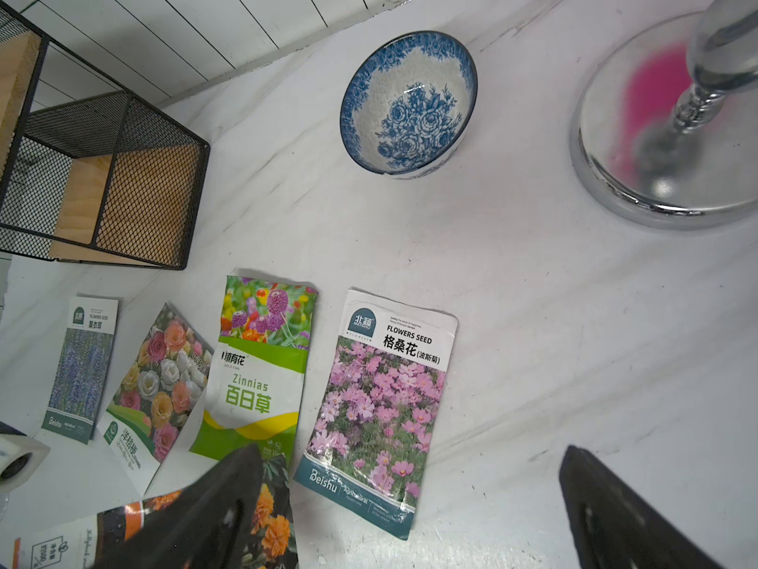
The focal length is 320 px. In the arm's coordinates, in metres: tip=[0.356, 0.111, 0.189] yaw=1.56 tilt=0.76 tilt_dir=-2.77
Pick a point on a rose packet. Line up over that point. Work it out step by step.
Rose packet: pixel (160, 384)
Spot straight below the gripper: (486, 404)
Gap right in the image ≈ -0.389 m
Gap up in the image ≈ 0.003 m
Image right, in the arm's axes = (cos(yaw), sin(yaw)) = (cos(1.56), sin(1.56)) = (0.011, 1.000)
Image up, in the arm's axes = (-sin(yaw), cos(yaw)) = (-1.000, 0.011)
Move = gap right × image right + gap up × image up = -0.389 × (0.011, 1.000) + 0.003 × (-1.000, 0.011) = (-0.007, -0.389) m
New position = tip + move = (0.356, 0.111) + (-0.007, -0.389) = (0.349, -0.278) m
Distance to move = √((-0.007)² + (-0.389)²) = 0.389 m
Lined up before the move (within 0.02 m)? 0.389 ≥ 0.02, so no
